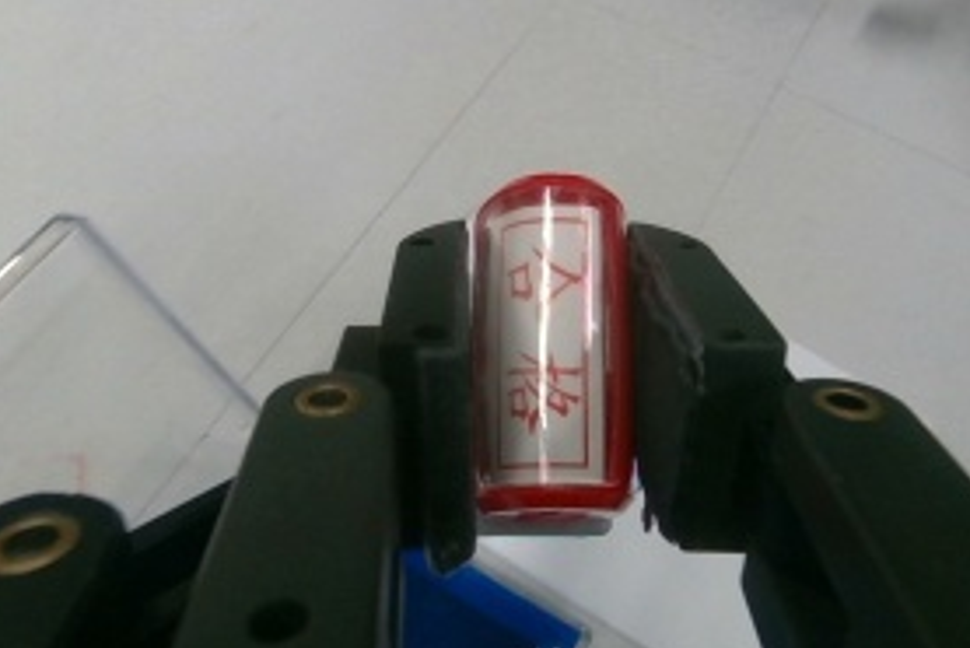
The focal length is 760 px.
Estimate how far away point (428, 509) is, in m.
0.089
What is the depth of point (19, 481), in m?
0.202
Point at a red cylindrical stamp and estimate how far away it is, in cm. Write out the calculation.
Position in the image: (551, 432)
Edges: (544, 176), (557, 522)
Size in the image = sqrt((557 - 544)**2 + (522 - 176)**2) = 346 px
Physical size ~ 4.9 cm
Depth = focal length * physical size / size in the image = 760 * 4.9 / 346 = 10.8 cm
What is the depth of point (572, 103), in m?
0.273
